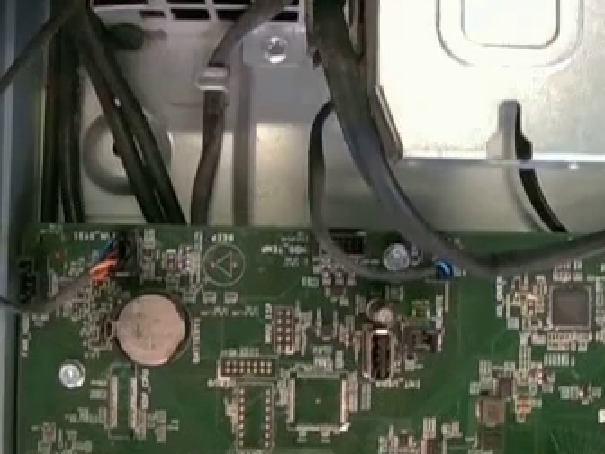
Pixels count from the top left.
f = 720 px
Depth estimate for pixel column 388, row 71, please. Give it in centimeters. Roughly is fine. 13
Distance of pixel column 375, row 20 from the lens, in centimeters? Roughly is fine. 14
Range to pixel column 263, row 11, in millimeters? 200
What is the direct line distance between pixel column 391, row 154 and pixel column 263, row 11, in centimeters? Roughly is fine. 8
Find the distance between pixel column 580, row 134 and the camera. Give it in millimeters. 132
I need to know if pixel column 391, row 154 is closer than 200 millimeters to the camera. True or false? true
